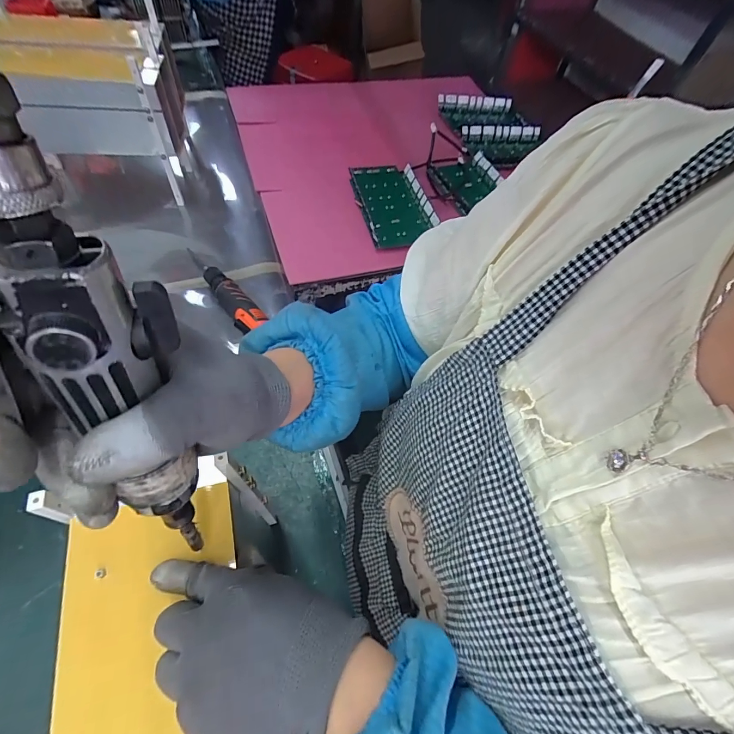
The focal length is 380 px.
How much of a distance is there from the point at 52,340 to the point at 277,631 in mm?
187

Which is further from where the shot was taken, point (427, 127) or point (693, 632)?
point (427, 127)

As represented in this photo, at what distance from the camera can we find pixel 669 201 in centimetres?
18.5

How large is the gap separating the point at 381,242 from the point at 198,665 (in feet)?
2.367

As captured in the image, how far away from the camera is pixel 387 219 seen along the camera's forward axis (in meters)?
0.833

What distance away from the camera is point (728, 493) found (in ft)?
0.471

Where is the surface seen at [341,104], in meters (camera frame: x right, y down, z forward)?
(-0.073, -0.757, 1.095)

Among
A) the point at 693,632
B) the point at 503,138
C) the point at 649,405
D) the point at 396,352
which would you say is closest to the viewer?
the point at 693,632

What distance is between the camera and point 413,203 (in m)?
0.878

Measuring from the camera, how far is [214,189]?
3.393ft

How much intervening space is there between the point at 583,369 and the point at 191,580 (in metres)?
0.271

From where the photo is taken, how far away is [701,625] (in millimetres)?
141

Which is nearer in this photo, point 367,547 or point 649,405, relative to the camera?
point 649,405

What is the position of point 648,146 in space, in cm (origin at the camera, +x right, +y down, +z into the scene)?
(15.0, -11.8, 20.3)

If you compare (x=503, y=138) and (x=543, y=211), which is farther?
(x=503, y=138)

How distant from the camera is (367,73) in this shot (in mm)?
2042

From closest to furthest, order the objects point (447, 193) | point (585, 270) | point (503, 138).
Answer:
point (585, 270), point (447, 193), point (503, 138)

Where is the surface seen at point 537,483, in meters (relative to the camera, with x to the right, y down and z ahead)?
(0.091, 0.062, 0.204)

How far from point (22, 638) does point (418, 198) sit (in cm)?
96.8

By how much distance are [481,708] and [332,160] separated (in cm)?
110.1

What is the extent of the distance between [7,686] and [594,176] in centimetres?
69.8

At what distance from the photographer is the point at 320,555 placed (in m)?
0.476

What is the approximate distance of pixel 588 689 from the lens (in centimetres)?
17.2
